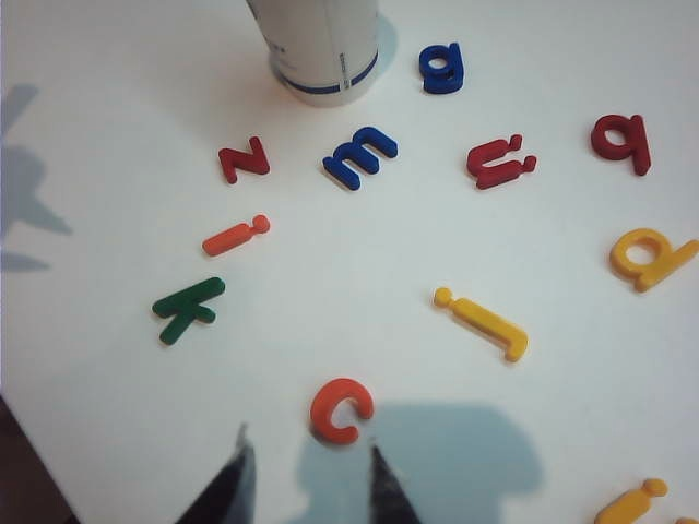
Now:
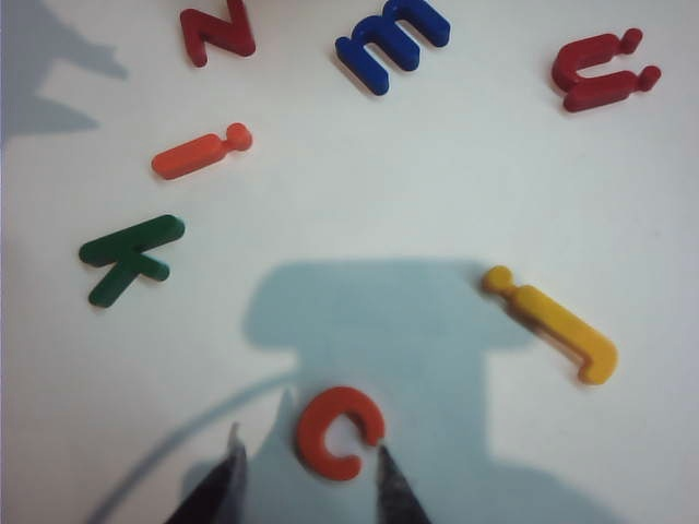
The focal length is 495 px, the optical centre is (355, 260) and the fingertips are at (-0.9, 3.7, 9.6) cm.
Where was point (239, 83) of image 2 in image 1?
[260, 191]
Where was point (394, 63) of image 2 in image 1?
[363, 170]
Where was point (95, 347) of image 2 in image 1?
[164, 372]
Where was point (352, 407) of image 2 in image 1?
[349, 392]
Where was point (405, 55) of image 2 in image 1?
[370, 164]
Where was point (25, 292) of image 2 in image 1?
[112, 339]
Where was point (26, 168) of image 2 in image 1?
[111, 256]
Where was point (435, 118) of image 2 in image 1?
[393, 201]
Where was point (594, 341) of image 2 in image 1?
[511, 331]
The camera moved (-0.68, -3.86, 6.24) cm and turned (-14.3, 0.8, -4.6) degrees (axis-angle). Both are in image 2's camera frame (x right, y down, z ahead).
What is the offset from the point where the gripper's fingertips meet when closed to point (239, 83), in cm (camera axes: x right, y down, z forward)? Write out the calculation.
Same point in image 1: (260, 191)
Lens distortion: small
With the camera's turn undone = (260, 191) rotated by (14.3, -0.8, 4.6) degrees = (257, 49)
Shift in y = 49 - 83 = -34 px
Pixels from centre = 49 - 260 = -211 px
Depth = (focal length * move down - pixels from centre * move ahead) / shift = (495 * (-3.86) - (-211) * 6.24) / (-34) = (-1910.7 - (-1316.64)) / (-34) = -594.06 / (-34) = 17.5 cm
Right of the camera = (x - centre x) * depth / focal length = (239 - 355) * 17.5 / 495 = -4.1 cm
Down from the camera = (y - centre y) * depth / focal length = (83 - 260) * 17.5 / 495 = -6.3 cm
Offset = (right, down, depth) - fingertips = (-4.1, -6.3, 17.5) - (-0.9, 3.7, 9.6) = (-3.2, -10.0, 7.9) cm
Would closing now pinch that exact spot? no
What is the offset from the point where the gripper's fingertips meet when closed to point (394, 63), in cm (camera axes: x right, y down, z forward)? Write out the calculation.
Same point in image 1: (363, 170)
Lens distortion: small
With the camera's turn undone = (363, 170) rotated by (14.3, -0.8, 4.6) degrees = (369, 34)
Shift in y = 34 - 63 = -29 px
Pixels from centre = 34 - 260 = -226 px
Depth = (focal length * move down - pixels from centre * move ahead) / shift = (495 * (-3.86) - (-226) * 6.24) / (-29) = (-1910.7 - (-1410.24)) / (-29) = -500.46 / (-29) = 17.3 cm
Right of the camera = (x - centre x) * depth / focal length = (394 - 355) * 17.3 / 495 = 1.4 cm
Down from the camera = (y - centre y) * depth / focal length = (63 - 260) * 17.3 / 495 = -6.9 cm
Offset = (right, down, depth) - fingertips = (1.4, -6.9, 17.3) - (-0.9, 3.7, 9.6) = (2.3, -10.6, 7.7) cm
Would closing now pinch that exact spot? no
